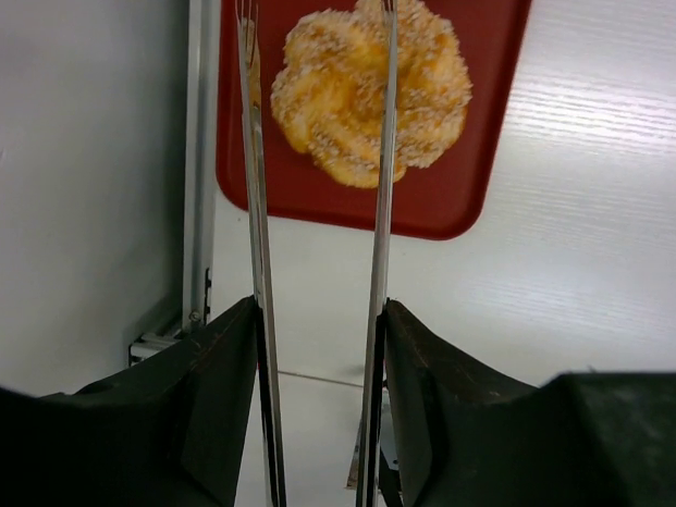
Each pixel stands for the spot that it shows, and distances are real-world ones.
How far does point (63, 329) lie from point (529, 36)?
431mm

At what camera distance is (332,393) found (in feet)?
1.383

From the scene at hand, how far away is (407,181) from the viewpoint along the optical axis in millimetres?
348

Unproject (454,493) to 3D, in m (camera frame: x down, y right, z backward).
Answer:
(0.038, 0.018, -0.067)

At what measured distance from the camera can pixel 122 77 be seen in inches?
13.77

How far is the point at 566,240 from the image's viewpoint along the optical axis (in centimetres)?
35.3

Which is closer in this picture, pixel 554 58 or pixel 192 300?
pixel 554 58

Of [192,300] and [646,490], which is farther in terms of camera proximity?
[192,300]

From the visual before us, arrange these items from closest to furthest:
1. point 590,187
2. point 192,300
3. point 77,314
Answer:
point 590,187 → point 77,314 → point 192,300

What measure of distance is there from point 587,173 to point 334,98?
21.2 cm

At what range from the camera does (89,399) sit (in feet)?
0.204

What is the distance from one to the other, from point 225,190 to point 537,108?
25.6cm

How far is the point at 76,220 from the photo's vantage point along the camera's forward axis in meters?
0.340

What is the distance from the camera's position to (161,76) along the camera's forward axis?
395 mm

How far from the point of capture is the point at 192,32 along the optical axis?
36.7 cm

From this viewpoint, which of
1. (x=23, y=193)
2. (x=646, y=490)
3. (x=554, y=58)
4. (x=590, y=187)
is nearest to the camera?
(x=646, y=490)

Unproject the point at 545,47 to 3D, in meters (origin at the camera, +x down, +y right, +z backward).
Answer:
(-0.151, 0.152, -0.309)

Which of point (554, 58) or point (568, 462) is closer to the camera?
point (568, 462)

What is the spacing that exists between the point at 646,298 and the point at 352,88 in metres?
0.306

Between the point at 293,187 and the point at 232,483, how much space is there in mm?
273

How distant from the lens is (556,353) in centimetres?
38.7

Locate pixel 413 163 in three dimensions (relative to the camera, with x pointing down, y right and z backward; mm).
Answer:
(-58, 48, -274)

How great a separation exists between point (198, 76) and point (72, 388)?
0.300 m
